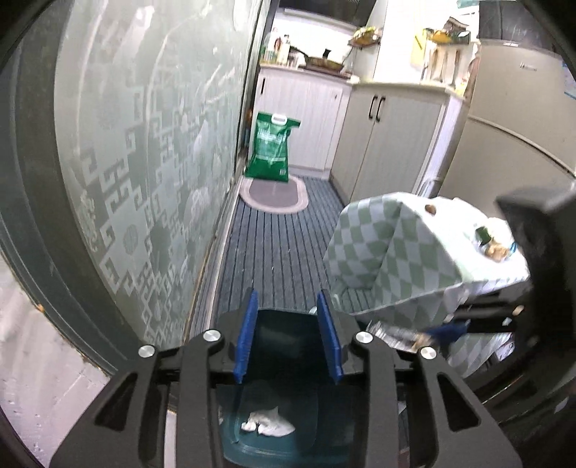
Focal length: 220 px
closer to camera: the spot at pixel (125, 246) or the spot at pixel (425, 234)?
The spot at pixel (125, 246).
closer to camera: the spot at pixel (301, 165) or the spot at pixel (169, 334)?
The spot at pixel (169, 334).
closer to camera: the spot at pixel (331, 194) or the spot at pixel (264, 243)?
The spot at pixel (264, 243).
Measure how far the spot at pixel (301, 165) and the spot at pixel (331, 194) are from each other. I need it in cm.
30.5cm.
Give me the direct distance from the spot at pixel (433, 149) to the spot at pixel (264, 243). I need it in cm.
69.6cm.
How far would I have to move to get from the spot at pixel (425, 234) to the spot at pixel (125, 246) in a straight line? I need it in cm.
31.6cm.
